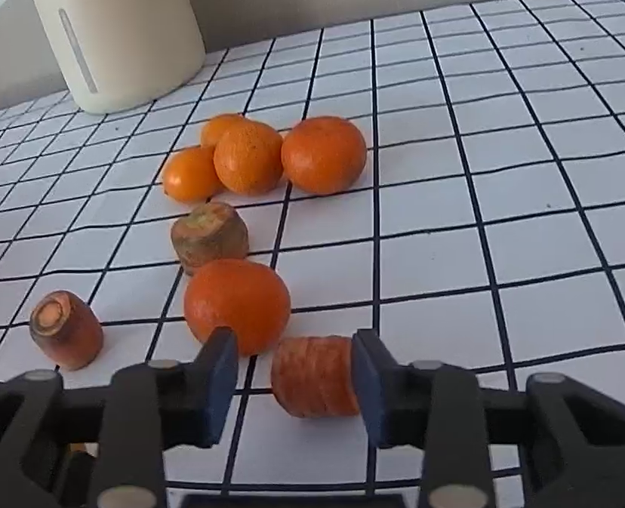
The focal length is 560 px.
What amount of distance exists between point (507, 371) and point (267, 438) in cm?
8.4

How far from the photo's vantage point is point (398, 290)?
22.3cm

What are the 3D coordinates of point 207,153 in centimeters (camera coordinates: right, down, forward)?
(-5.7, -5.4, 30.0)

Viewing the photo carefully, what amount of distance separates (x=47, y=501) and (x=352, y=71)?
39.2 cm

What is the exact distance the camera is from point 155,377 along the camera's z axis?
0.090 m

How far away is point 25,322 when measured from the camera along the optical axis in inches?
10.31

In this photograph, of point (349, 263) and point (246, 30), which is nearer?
point (349, 263)

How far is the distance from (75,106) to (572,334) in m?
0.487

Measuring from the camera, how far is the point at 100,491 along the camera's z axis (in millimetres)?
59

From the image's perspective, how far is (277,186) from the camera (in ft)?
0.996

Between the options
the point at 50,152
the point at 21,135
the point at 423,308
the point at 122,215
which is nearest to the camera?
the point at 423,308

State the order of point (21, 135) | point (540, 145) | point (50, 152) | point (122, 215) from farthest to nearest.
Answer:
point (21, 135), point (50, 152), point (122, 215), point (540, 145)

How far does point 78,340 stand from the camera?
221mm

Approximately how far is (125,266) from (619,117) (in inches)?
11.09

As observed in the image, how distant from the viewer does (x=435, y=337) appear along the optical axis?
0.201m

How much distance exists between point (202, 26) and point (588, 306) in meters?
0.480

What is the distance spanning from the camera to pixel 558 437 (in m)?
0.070

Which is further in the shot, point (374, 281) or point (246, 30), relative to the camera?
point (246, 30)

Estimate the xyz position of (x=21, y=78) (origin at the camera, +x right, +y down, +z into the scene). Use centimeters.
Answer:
(-35.2, -20.7, 59.2)

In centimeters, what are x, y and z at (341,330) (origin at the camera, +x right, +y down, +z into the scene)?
(1.1, 2.9, 21.6)

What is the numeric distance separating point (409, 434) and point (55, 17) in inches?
17.51

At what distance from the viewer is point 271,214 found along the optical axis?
0.940 ft

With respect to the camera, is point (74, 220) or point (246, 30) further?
point (246, 30)
